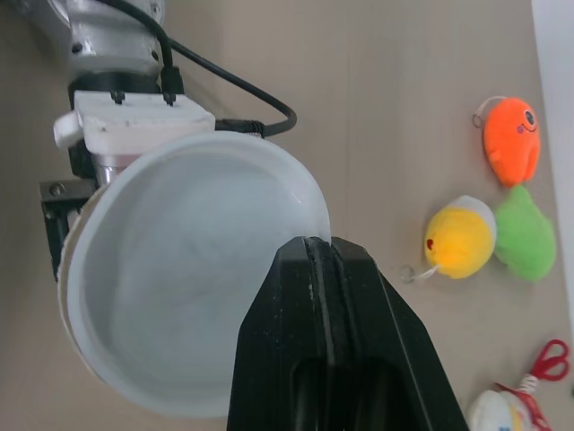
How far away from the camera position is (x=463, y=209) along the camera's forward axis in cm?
32.6

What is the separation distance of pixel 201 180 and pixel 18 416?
164mm

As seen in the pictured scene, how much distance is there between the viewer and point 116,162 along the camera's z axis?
129 mm

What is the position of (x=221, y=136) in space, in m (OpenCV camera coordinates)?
(-0.017, -0.020, 0.089)

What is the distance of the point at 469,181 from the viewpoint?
0.397 meters

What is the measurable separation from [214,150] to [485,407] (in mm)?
358

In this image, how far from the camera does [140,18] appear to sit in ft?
0.603

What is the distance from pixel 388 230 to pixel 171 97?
227mm

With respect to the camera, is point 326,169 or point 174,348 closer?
point 174,348

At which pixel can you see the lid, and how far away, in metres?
(179, 270), 0.103 metres

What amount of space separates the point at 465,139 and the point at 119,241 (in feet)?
1.368

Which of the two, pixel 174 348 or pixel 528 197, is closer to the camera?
pixel 174 348

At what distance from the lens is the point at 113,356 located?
0.084 meters

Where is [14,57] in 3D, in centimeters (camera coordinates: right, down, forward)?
(-15.5, -9.0, 19.8)

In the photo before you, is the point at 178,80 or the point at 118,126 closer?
the point at 118,126

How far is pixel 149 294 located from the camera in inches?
3.82

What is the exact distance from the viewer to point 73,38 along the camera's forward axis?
0.178 metres

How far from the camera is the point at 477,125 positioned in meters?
0.426
